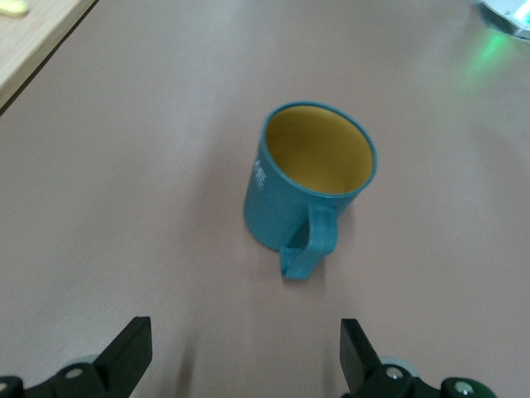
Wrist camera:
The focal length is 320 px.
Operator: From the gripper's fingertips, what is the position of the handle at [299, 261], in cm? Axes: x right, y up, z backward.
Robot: (3.2, 2.3, -5.1)
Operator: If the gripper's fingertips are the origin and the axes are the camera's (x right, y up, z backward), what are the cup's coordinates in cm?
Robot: (4.9, 9.5, -9.5)
